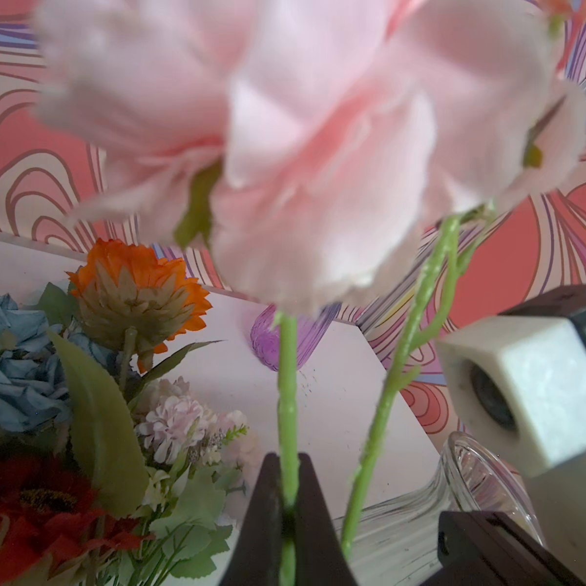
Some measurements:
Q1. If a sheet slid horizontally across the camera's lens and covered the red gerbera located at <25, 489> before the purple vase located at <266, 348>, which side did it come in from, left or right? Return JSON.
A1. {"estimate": "left"}

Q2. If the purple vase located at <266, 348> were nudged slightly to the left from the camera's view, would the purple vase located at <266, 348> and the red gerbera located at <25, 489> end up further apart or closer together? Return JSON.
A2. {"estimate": "closer together"}

